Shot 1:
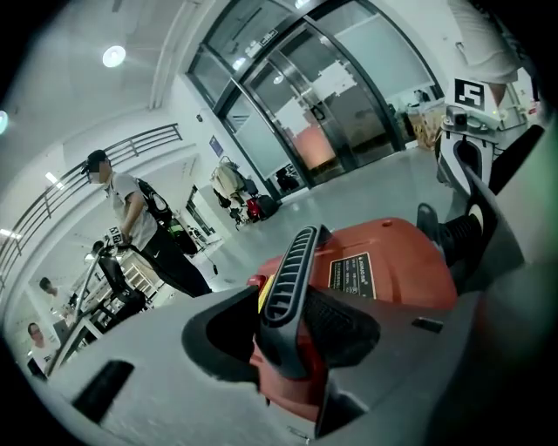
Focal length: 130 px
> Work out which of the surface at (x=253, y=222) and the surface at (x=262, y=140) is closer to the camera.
surface at (x=262, y=140)
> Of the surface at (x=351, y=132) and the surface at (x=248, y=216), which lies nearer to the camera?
surface at (x=351, y=132)
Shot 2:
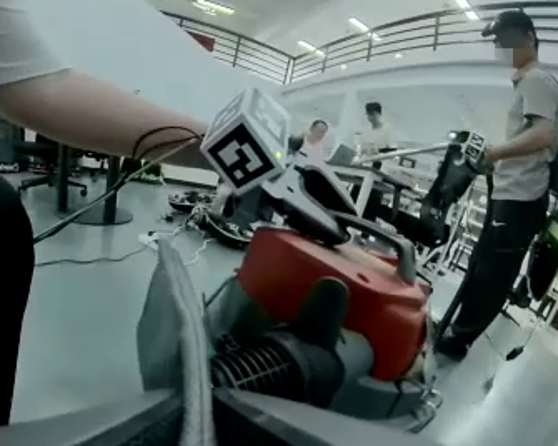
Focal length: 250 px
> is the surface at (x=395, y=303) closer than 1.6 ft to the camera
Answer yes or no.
Yes.
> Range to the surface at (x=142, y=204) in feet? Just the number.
7
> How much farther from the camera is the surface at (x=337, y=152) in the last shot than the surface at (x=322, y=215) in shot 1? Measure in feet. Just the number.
5
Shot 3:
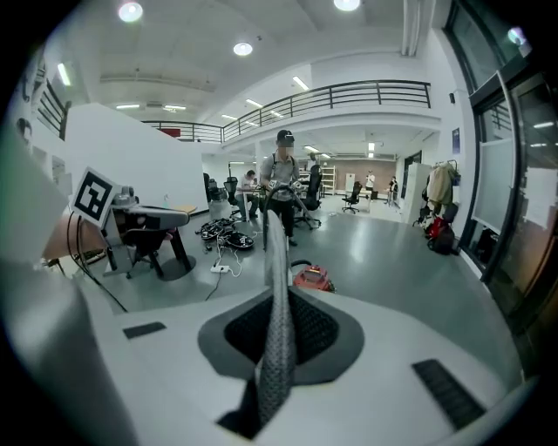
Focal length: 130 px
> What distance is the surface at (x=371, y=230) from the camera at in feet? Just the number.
8
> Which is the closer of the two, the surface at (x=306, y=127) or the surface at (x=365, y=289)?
surface at (x=365, y=289)
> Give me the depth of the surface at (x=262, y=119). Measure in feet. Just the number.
14
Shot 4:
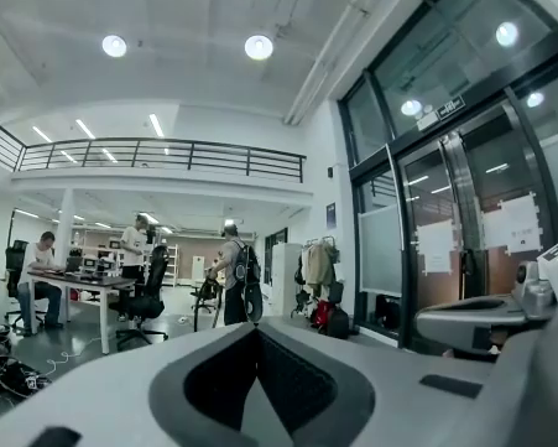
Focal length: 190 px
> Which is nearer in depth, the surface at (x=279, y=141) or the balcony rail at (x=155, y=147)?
balcony rail at (x=155, y=147)
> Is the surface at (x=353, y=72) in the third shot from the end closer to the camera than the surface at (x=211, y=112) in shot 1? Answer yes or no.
No.
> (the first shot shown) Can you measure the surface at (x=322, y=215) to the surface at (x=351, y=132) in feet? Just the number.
5
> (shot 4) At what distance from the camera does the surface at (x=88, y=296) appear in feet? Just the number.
10
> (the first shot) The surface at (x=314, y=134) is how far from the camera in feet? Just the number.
6
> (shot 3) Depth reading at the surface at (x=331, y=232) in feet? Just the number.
8
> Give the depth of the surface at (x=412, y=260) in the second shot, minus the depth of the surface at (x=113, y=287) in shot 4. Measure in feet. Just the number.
-4
